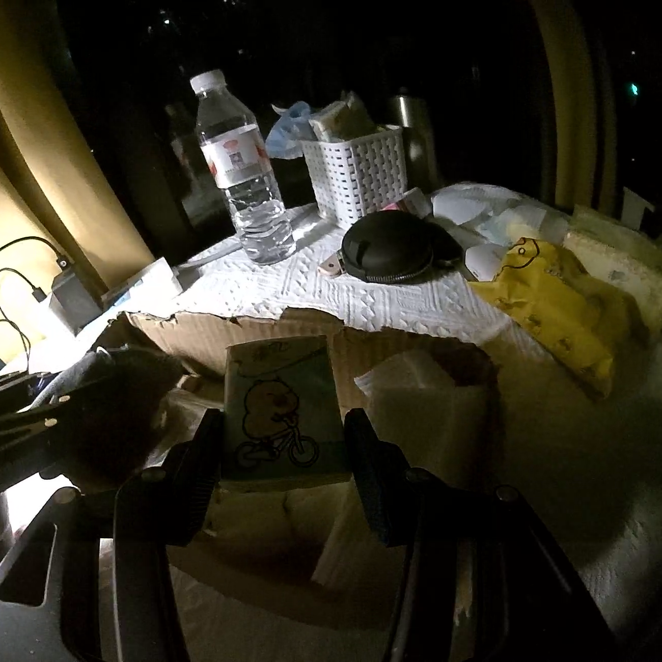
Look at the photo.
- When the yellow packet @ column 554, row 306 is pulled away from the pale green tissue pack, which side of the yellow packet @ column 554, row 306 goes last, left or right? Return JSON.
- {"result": "left"}
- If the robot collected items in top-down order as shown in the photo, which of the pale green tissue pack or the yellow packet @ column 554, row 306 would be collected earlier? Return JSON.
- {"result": "the yellow packet"}
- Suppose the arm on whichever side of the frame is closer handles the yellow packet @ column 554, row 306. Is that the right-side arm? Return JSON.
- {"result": "yes"}
